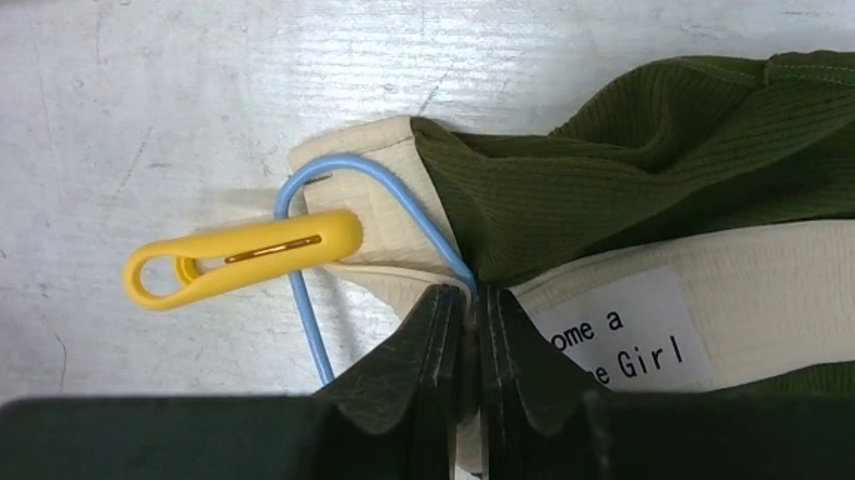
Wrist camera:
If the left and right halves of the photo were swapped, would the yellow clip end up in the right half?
yes

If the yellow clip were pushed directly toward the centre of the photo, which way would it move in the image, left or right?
right

